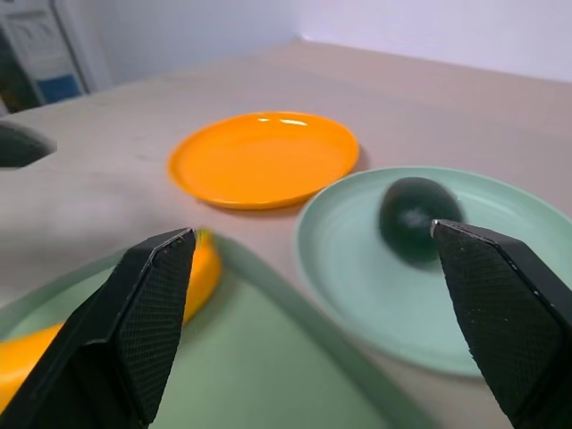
Find which of the mint green plate near (357, 287) and point (522, 294) lies farther from the camera.
the mint green plate near (357, 287)

What is the distance between the camera and point (197, 340)?
8.3 inches

I'd like to know which is nearer the camera: point (370, 321) or point (132, 300).
point (132, 300)

